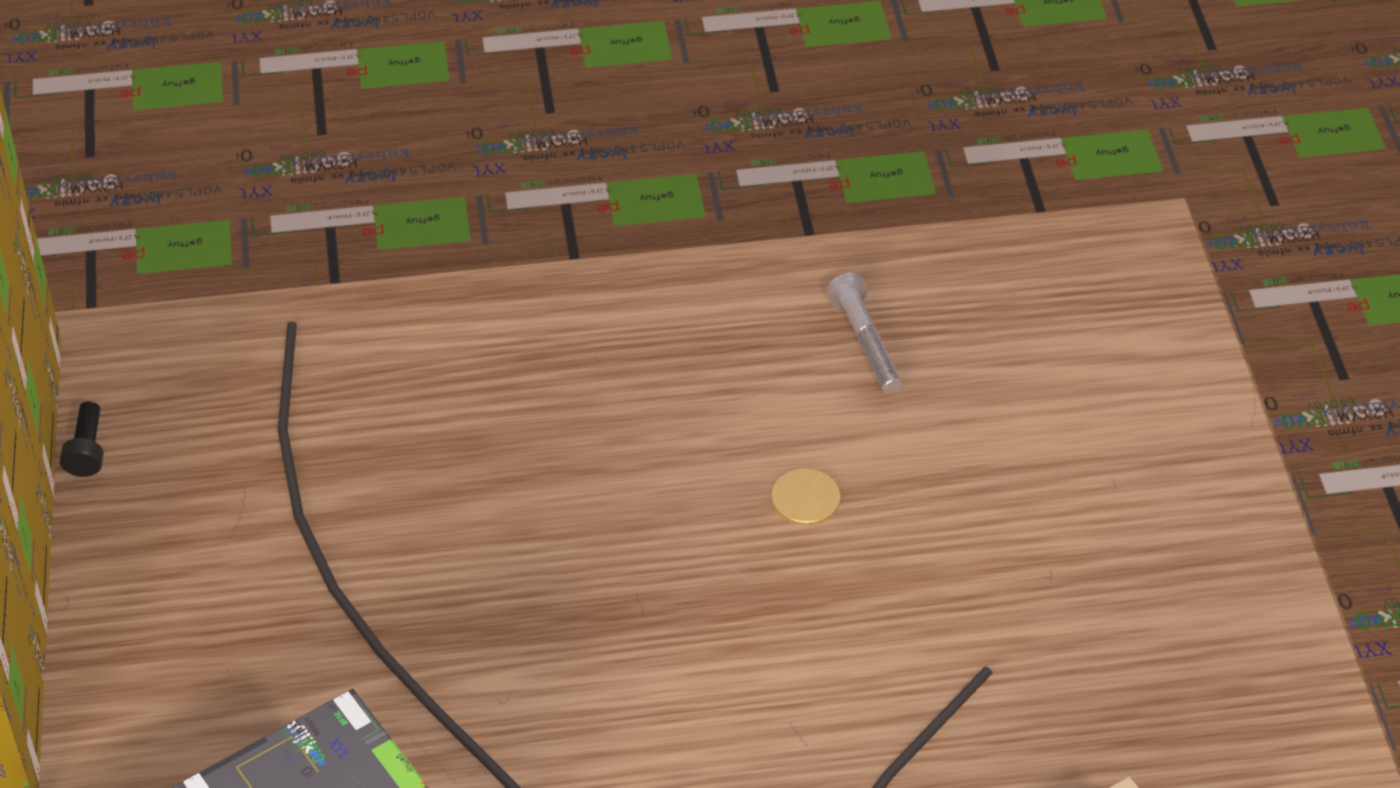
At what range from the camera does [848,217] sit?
2180 millimetres

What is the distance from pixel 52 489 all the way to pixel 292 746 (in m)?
0.226

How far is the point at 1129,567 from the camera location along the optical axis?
3.277ft

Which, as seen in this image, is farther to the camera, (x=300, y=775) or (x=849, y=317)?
(x=849, y=317)

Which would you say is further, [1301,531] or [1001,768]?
[1301,531]

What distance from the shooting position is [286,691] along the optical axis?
96.0 centimetres

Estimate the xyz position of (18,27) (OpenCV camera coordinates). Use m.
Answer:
(-0.565, -0.304, 2.317)

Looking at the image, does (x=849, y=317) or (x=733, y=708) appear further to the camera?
(x=849, y=317)

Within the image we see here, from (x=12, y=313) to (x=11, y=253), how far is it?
0.074 feet

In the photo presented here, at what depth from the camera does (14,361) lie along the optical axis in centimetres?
95.2

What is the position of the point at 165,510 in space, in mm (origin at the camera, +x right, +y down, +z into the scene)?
(-193, 42, 1012)

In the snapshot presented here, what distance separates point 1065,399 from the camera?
1051mm

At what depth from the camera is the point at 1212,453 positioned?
1034 millimetres

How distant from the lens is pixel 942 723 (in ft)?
3.118

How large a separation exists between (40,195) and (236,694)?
1.306 metres

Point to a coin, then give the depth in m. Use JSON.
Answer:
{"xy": [805, 496], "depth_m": 1.016}

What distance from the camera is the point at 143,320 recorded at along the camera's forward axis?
3.521 feet
